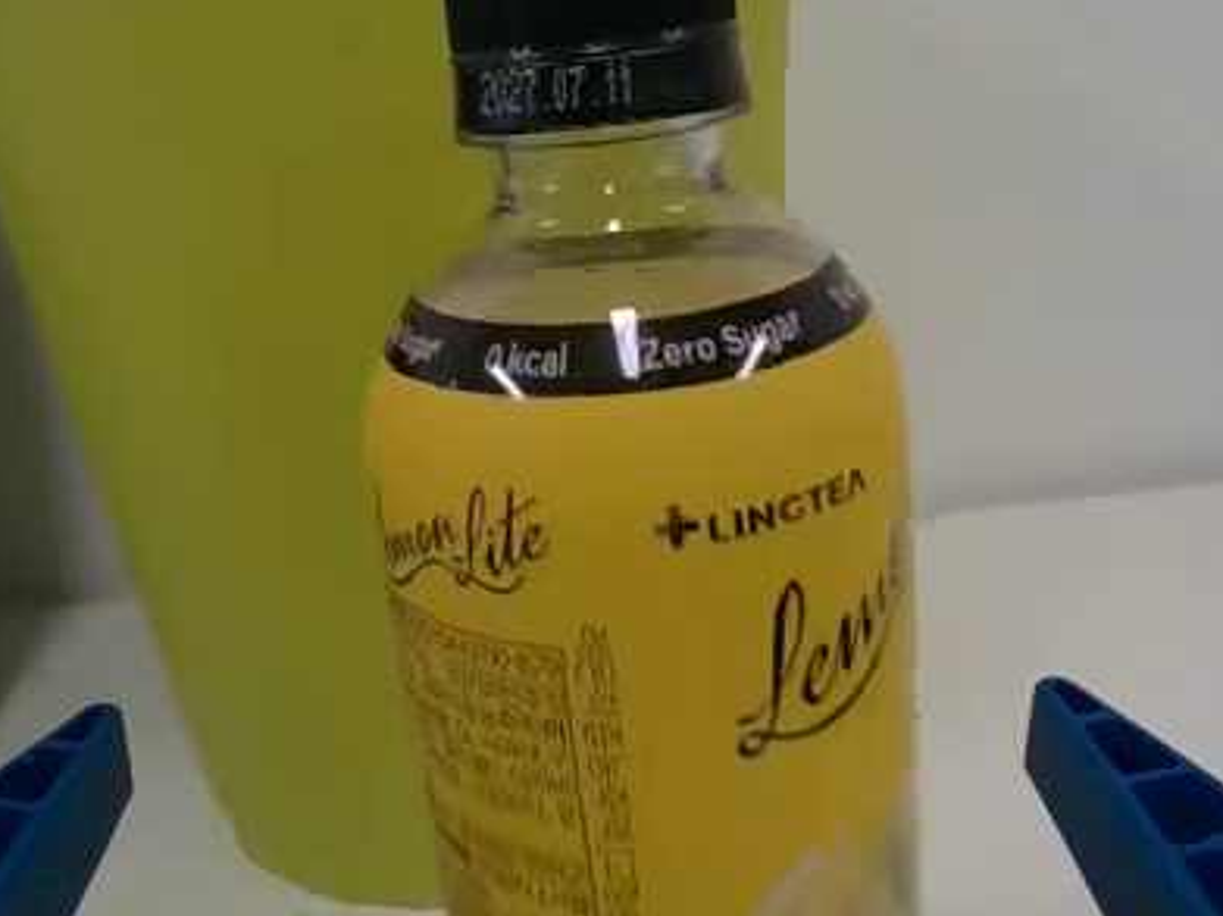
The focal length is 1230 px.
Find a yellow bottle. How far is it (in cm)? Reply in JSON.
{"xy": [645, 511], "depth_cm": 11.6}
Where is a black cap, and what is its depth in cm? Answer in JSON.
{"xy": [624, 10], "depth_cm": 11.9}
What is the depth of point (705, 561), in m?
0.117
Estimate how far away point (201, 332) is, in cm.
23.4
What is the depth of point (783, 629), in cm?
12.1
